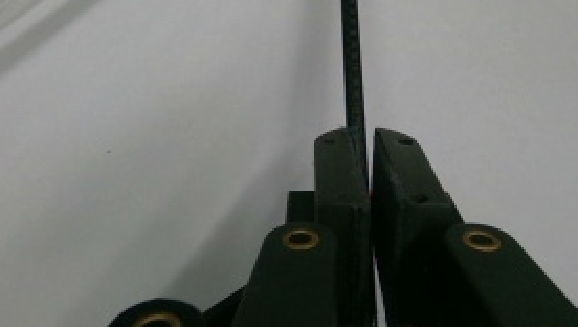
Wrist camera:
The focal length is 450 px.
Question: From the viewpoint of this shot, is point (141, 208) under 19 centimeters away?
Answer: yes

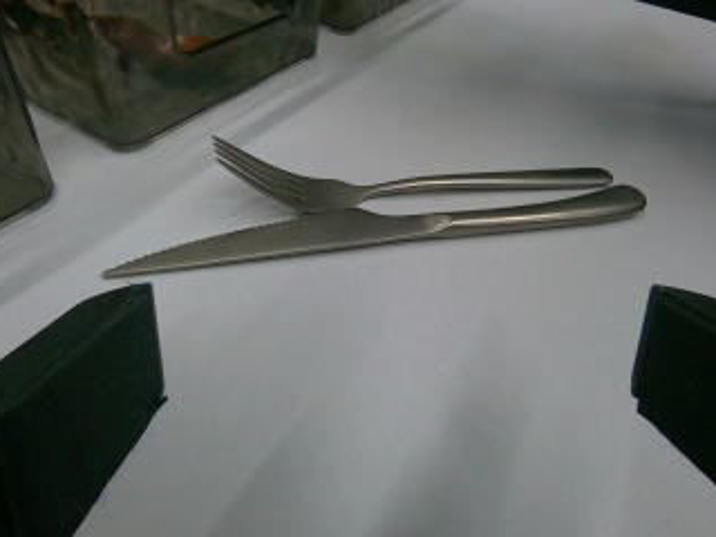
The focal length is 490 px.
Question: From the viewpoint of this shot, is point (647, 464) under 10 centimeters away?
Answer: no

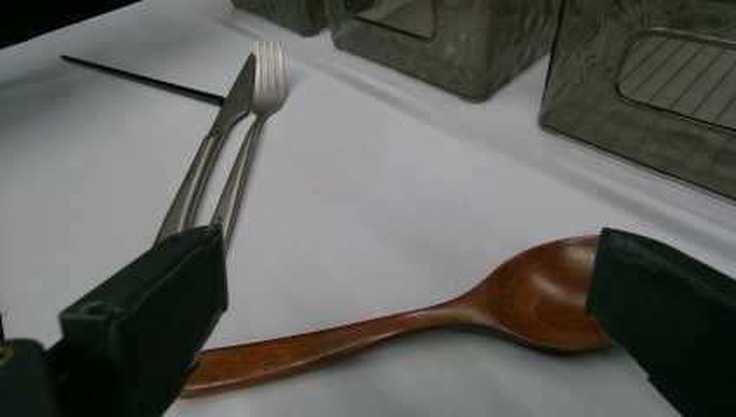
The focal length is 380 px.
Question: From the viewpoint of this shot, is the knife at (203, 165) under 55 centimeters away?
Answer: yes

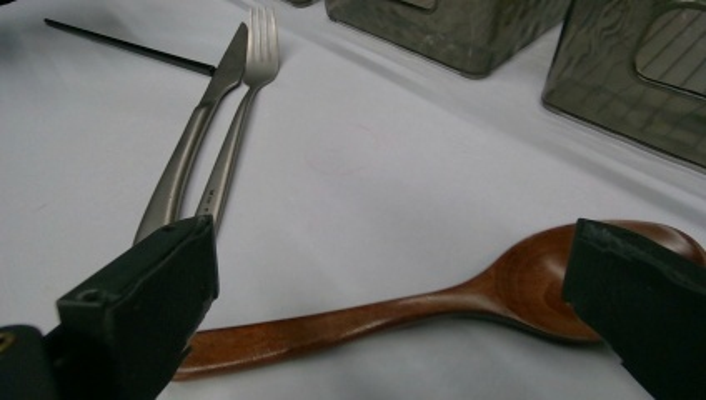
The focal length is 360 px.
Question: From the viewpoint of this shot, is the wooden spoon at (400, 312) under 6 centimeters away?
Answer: no

